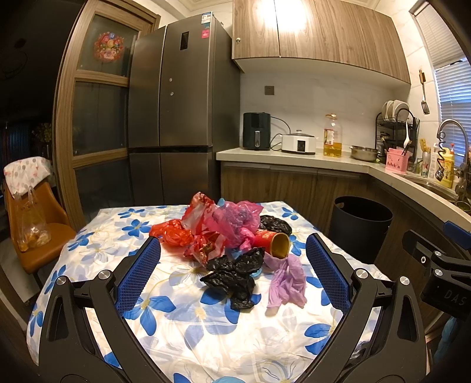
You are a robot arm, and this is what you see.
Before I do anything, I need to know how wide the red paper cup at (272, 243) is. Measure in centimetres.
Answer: 4.4 cm
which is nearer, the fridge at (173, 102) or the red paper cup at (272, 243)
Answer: the red paper cup
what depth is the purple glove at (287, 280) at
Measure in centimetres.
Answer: 28.2 cm
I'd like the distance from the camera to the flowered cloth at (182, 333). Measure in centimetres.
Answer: 18.5 cm
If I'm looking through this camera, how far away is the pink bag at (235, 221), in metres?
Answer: 0.351 m
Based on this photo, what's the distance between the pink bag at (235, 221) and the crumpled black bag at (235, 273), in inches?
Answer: 4.4 in
